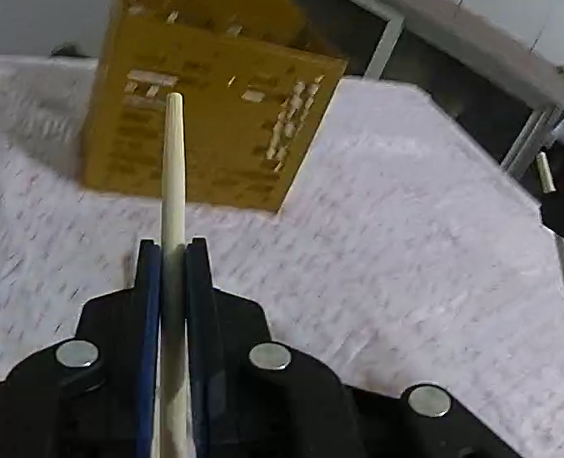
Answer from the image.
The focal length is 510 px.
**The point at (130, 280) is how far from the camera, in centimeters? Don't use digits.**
twenty-nine centimetres

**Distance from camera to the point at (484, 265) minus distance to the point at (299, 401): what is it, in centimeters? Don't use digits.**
thirty-nine centimetres

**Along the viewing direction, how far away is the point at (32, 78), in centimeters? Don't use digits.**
thirty-nine centimetres

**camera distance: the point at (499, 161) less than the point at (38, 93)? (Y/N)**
N

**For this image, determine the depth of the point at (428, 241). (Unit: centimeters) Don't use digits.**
forty-five centimetres

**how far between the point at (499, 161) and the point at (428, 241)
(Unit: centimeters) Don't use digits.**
one hundred thirteen centimetres

